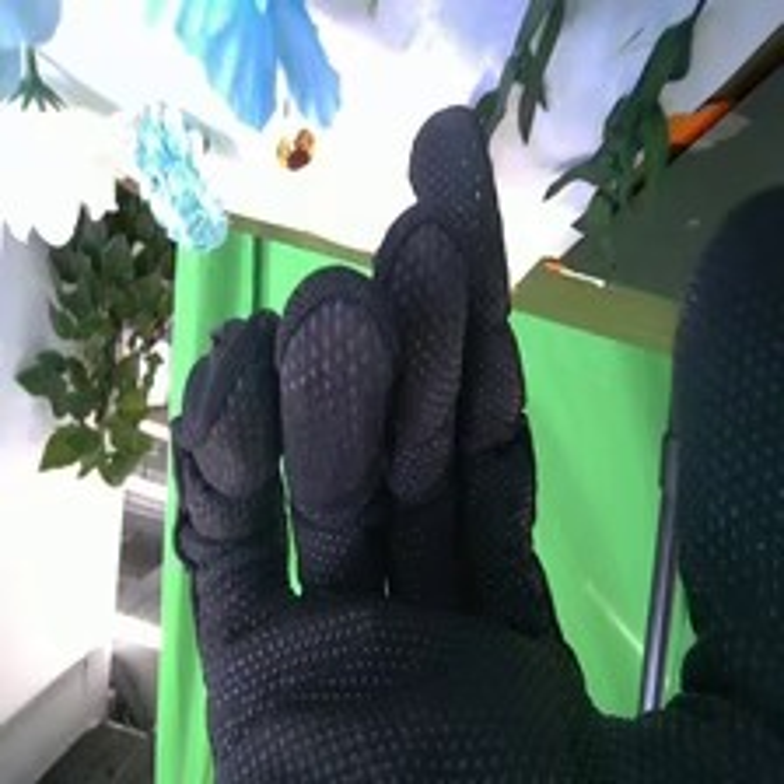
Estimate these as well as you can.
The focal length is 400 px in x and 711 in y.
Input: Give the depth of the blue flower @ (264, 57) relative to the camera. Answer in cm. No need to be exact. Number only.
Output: 7
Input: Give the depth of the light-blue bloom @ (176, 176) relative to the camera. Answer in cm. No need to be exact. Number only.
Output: 18
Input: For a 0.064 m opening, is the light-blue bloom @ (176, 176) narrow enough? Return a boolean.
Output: true
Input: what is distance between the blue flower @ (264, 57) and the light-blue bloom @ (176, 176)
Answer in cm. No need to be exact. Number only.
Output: 13
